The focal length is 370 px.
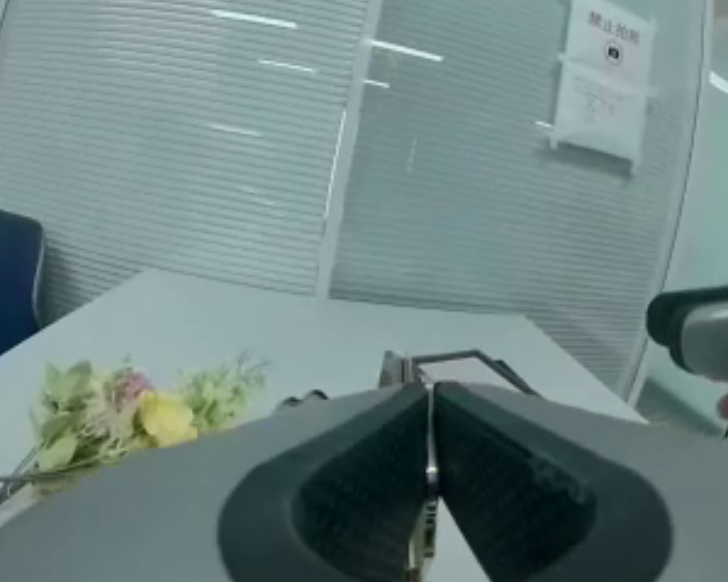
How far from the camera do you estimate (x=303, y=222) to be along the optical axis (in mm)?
881

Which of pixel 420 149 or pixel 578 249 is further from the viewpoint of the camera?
pixel 578 249

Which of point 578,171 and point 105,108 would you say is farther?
point 578,171

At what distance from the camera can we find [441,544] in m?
0.335

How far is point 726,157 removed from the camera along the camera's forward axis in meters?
0.921

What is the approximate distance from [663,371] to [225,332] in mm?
1573

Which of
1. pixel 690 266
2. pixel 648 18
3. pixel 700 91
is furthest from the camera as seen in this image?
pixel 690 266

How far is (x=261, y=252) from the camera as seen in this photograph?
0.900 metres

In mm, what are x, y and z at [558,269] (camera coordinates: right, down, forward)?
(556, -47, 965)

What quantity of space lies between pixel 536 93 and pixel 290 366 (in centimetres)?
87.4

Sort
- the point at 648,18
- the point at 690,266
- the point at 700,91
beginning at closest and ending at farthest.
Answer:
the point at 648,18 → the point at 700,91 → the point at 690,266

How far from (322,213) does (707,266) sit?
4.684 feet

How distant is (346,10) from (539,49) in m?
0.521

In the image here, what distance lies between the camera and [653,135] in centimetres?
84.1

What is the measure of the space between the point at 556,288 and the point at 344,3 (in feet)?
3.170

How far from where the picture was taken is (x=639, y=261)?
0.977m

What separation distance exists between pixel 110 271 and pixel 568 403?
108.2cm

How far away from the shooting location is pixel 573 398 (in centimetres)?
59.4

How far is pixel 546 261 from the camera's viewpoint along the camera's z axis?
37.65 inches

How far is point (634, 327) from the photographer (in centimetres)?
105.3

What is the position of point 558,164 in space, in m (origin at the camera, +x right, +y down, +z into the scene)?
(0.529, -0.334, 0.865)

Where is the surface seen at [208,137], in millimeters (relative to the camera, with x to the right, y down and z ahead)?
(-381, -347, 807)

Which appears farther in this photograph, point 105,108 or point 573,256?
point 573,256
